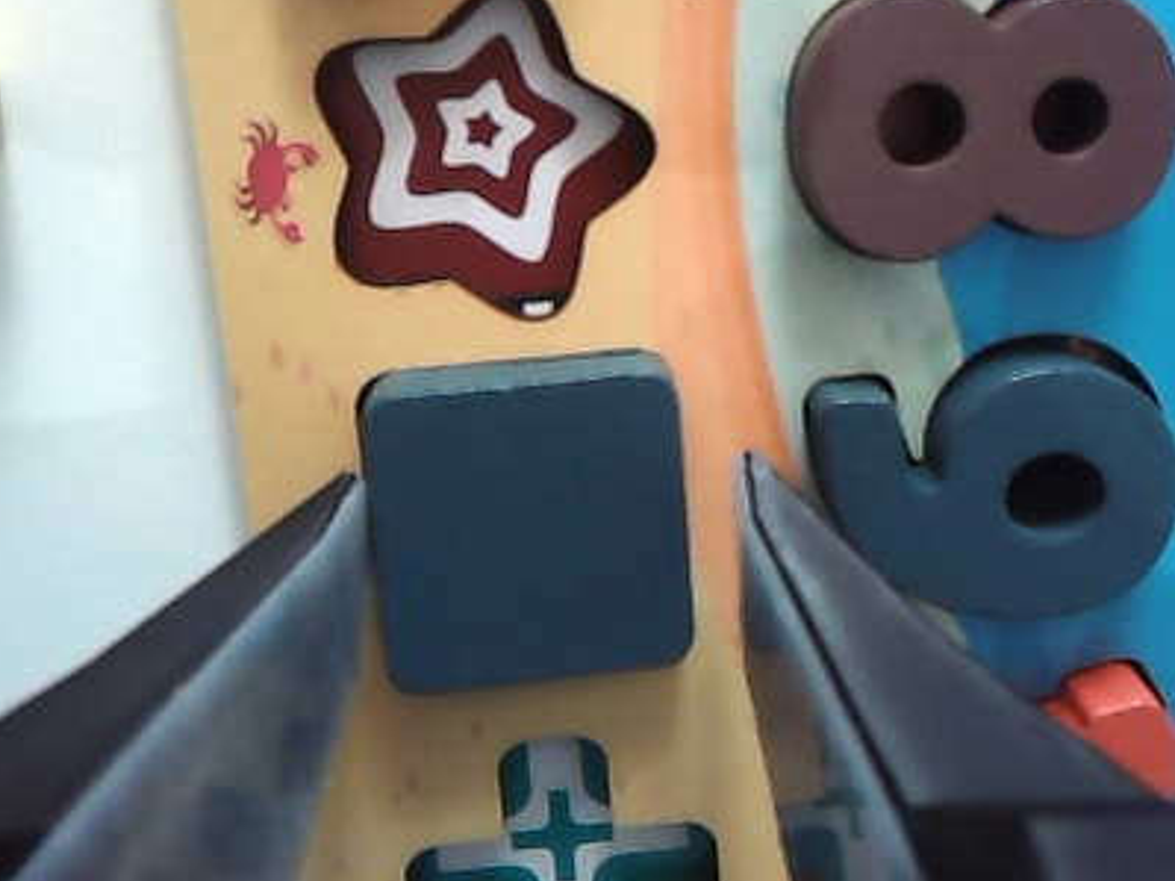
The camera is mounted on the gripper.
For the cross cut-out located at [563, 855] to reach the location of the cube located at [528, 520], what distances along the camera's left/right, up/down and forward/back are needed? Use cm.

0.2 cm left / 4.2 cm up / 2.1 cm back

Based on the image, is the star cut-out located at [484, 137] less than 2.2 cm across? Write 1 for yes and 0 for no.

0

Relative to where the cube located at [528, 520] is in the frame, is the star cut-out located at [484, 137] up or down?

up

